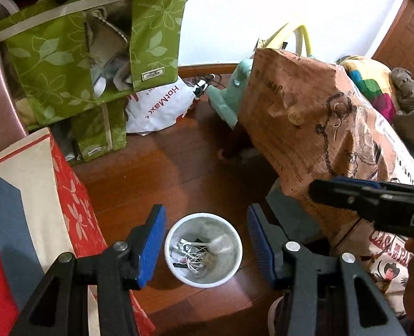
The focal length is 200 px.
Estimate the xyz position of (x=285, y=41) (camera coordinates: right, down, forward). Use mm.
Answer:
(570, -908, 1112)

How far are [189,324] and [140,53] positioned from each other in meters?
0.738

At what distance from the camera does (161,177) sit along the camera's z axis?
2.277 feet

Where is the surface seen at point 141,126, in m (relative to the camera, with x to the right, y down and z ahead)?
(-0.259, -0.163, 0.732)

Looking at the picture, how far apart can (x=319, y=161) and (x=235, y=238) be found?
267mm

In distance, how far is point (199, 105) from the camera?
94.4cm

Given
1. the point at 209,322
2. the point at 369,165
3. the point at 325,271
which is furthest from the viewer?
the point at 209,322

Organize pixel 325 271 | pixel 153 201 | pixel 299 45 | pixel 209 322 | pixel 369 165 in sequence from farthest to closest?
pixel 299 45 > pixel 153 201 > pixel 209 322 > pixel 369 165 > pixel 325 271

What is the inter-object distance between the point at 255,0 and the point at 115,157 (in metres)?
1.064

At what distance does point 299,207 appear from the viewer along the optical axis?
0.600 meters

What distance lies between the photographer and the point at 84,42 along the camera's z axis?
0.258 m

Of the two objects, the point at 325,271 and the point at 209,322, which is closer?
the point at 325,271

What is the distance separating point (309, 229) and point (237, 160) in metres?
0.405

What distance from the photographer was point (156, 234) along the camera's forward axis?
95mm

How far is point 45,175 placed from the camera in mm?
273

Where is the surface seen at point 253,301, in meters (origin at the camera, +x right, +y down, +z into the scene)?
(0.152, 0.449, 0.527)

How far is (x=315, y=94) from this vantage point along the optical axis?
37.2cm

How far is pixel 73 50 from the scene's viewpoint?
25.5cm

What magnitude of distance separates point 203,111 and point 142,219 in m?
0.580

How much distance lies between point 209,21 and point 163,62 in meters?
0.628

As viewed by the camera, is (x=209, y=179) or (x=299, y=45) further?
(x=299, y=45)

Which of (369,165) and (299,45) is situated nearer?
(369,165)

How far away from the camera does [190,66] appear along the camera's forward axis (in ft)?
3.257
